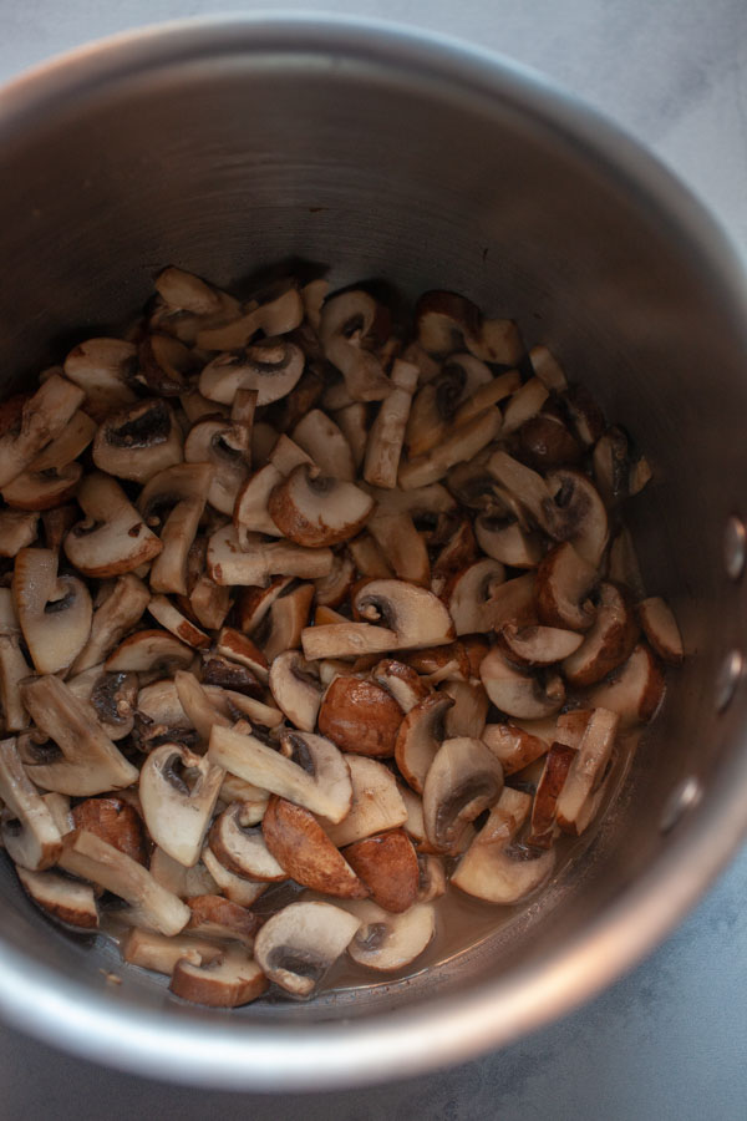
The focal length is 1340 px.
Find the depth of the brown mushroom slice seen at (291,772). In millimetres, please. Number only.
386

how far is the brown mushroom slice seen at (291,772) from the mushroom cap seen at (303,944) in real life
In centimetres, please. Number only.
4.8

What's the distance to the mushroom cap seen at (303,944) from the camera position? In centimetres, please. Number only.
37.4

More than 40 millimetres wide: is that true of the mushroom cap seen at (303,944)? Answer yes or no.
No.

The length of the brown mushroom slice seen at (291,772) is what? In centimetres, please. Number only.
4.3

